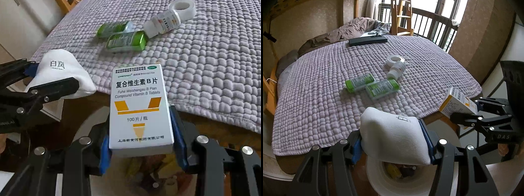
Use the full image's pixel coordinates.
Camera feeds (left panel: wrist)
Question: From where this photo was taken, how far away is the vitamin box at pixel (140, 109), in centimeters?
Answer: 9.5cm.

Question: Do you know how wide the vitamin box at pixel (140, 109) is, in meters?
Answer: 0.037m.

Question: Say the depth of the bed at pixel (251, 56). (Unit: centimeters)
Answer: 16.2cm.

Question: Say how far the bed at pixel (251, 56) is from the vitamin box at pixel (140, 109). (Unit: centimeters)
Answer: 16.3cm.

